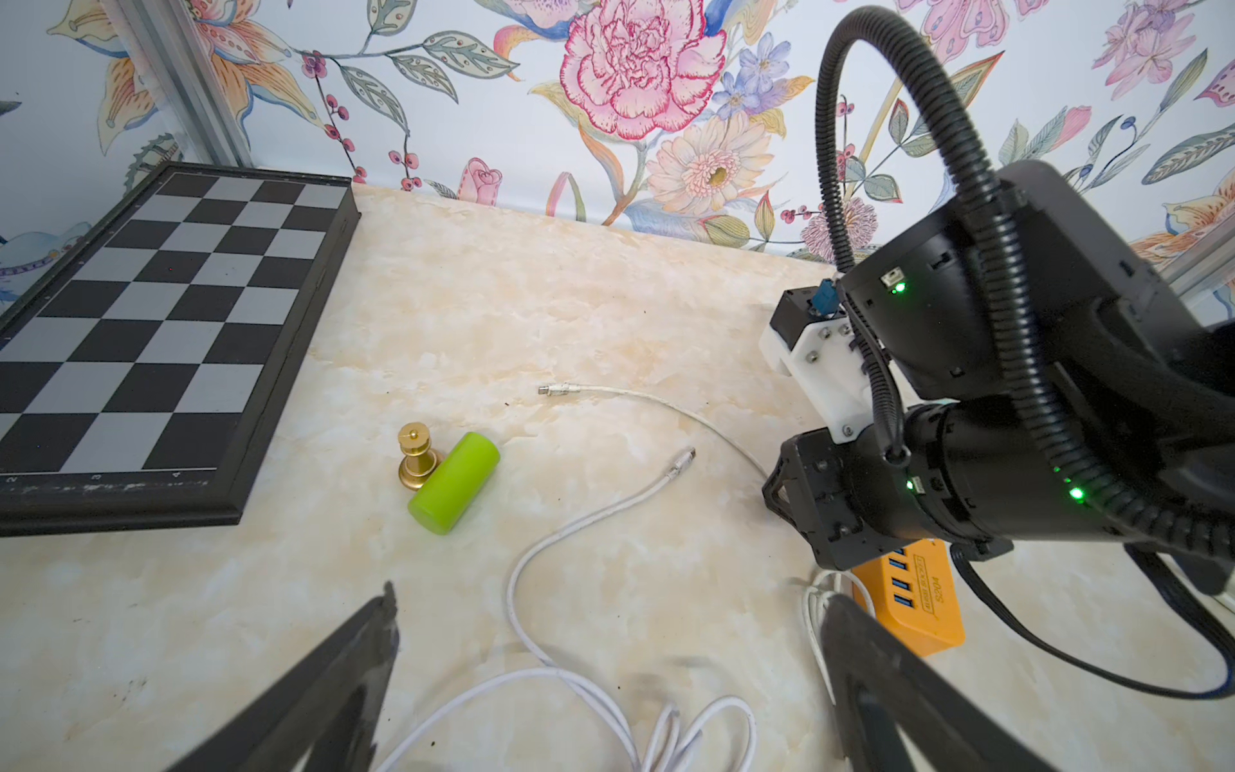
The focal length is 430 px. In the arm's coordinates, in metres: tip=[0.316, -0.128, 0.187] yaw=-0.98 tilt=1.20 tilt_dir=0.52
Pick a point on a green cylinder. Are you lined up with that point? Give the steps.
Green cylinder: pixel (455, 481)
Going straight down, the gripper lands at: (552, 717)
Error right in the picture ≈ -0.072 m
Error up in the picture ≈ 0.107 m
Picture right, in the arm's axes = (cos(yaw), sin(yaw)) = (cos(-0.98), sin(-0.98)) = (0.557, -0.830)
Picture up, in the arm's axes = (-sin(yaw), cos(yaw)) = (0.830, 0.557)
Move = error right * picture right + error up * picture up = -0.072 * (0.557, -0.830) + 0.107 * (0.830, 0.557) = (0.049, 0.119) m
Goal = tip + move = (0.316, -0.128) + (0.049, 0.119) = (0.365, -0.009) m
Length of the move = sqrt(0.049^2 + 0.119^2) = 0.129 m
Lined up (within 0.02 m)? 0.129 >= 0.02, so no
